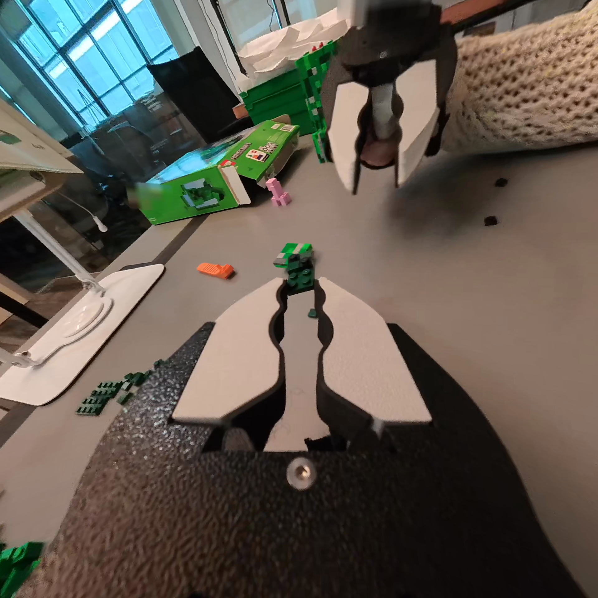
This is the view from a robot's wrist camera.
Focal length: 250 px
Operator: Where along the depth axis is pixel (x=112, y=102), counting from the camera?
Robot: 428.3 cm.
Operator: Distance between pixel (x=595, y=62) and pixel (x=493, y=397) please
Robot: 28.0 cm.
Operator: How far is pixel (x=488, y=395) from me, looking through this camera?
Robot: 13.4 cm.
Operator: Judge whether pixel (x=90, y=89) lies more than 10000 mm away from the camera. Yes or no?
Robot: No.
